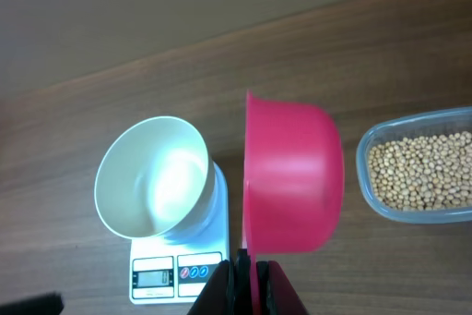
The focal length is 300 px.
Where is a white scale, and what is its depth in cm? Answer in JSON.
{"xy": [171, 266], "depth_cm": 41.5}
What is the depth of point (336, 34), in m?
0.50
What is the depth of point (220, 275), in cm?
8.0
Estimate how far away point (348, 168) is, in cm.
41.5
